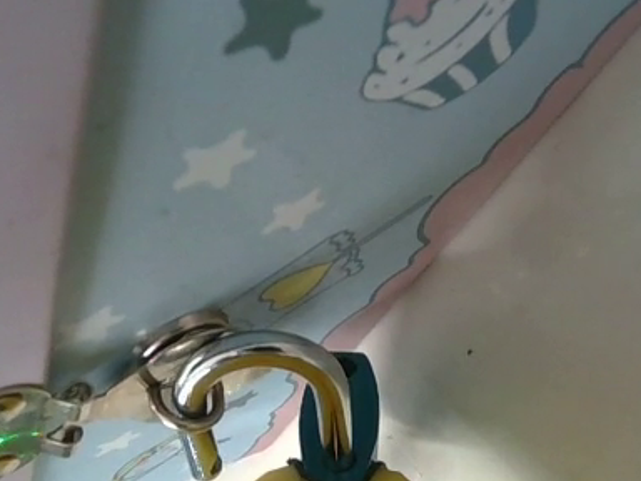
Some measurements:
(1) What depth does the camera see the padlock at (338, 415) at? Use inches. Format: JSON
Solution: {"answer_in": 3.6}
(2) So how far is the hasp at (4, 436) from the tin at (304, 77)? Use inches. Format: JSON
Solution: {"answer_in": 2.1}
(3) I'd like the distance from the camera to the hasp at (4, 436). Use inches. Format: JSON
Solution: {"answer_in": 2.9}
(4) Could you estimate how far the tin at (304, 77) is from the camera? Use inches. Format: JSON
Solution: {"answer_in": 2.1}
(5) I want to know how far the point at (90, 316) is from the camera. Use inches. Format: JSON
Solution: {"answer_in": 2.7}
